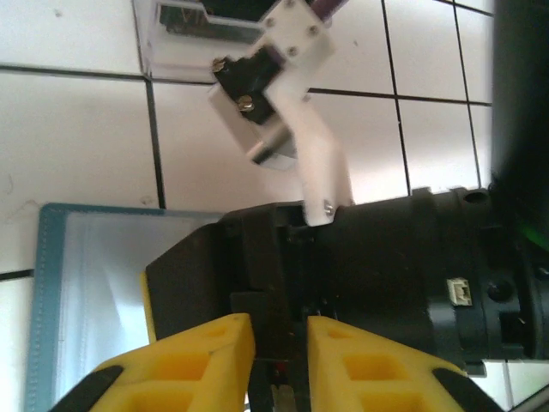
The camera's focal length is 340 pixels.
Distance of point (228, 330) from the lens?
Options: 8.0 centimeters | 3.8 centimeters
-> 8.0 centimeters
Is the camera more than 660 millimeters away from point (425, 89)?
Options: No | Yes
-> No
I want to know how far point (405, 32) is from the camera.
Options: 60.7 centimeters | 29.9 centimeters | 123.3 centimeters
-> 29.9 centimeters
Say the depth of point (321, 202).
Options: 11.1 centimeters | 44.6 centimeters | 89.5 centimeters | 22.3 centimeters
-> 11.1 centimeters
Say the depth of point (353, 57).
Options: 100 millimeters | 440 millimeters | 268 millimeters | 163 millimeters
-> 268 millimeters
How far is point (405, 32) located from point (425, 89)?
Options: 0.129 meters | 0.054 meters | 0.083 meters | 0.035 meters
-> 0.054 meters
